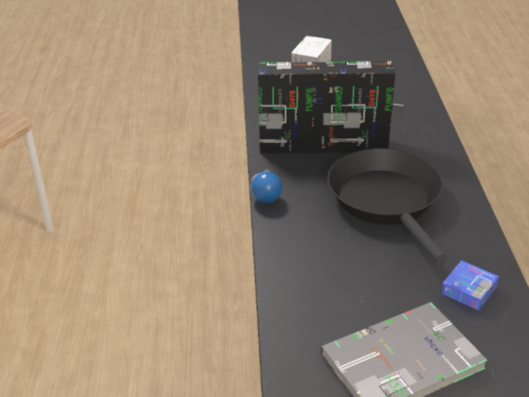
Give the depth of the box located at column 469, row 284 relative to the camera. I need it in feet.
Approx. 5 ft.
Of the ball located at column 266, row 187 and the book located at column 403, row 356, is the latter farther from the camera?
No.
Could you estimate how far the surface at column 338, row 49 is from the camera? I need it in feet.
Approx. 7 ft.
